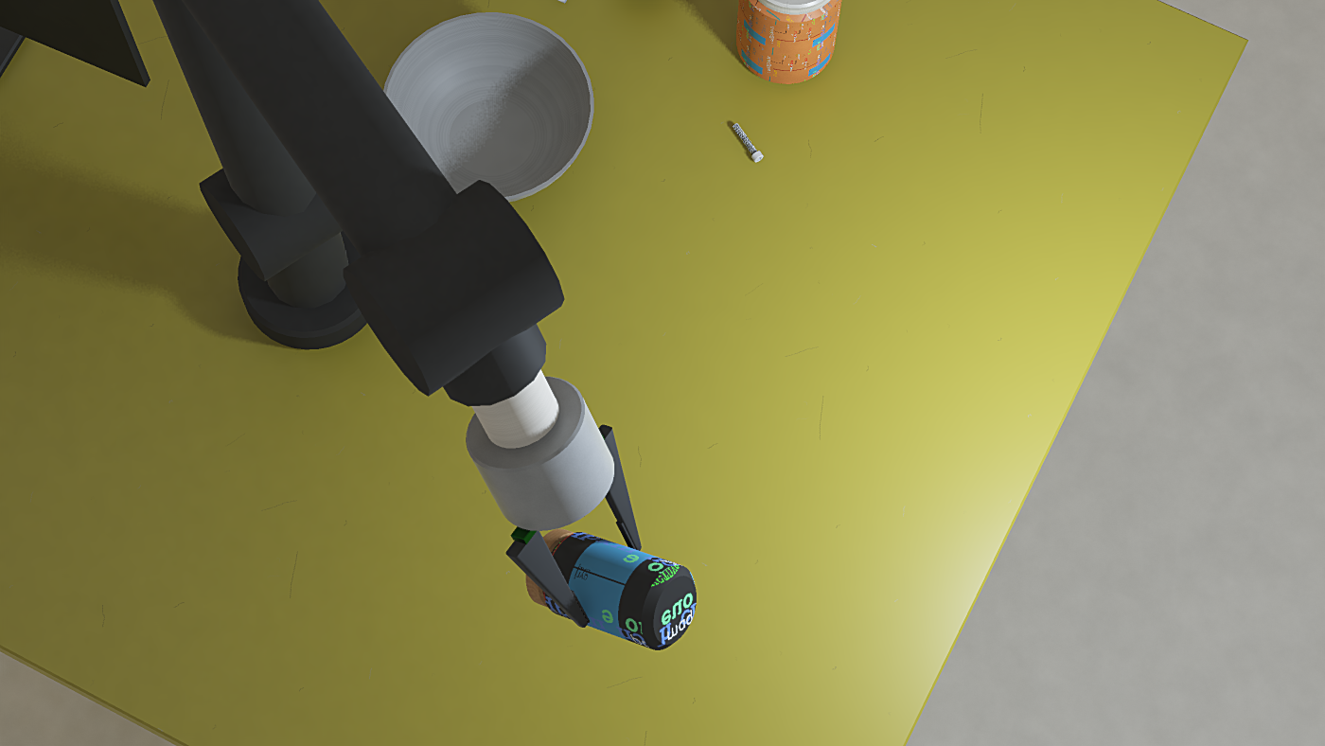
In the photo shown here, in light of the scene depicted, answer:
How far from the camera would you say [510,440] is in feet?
4.962

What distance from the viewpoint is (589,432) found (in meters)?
1.530

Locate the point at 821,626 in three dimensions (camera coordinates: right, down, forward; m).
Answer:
(0.131, 0.209, 1.957)

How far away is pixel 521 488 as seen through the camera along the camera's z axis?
1.522 metres

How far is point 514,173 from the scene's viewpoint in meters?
2.097

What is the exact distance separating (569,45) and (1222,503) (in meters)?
1.160

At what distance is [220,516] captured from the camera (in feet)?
6.516

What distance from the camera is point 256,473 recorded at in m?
2.000

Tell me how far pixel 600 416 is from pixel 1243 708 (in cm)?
108.8

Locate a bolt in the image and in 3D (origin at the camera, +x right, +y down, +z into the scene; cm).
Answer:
(748, 143), at (7.6, -20.4, 210.8)

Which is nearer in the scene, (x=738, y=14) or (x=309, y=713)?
(x=309, y=713)

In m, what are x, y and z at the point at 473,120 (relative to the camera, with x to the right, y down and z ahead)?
(-0.168, -0.225, 2.117)

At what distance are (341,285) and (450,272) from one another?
628mm

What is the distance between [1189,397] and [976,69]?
88.1 centimetres

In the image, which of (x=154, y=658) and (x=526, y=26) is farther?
(x=526, y=26)

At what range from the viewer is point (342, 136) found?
1.436 m

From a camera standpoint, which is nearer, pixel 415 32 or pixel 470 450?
pixel 470 450

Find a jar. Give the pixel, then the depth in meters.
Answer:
(622, 589), 1.616 meters

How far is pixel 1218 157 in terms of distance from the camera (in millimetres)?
3007
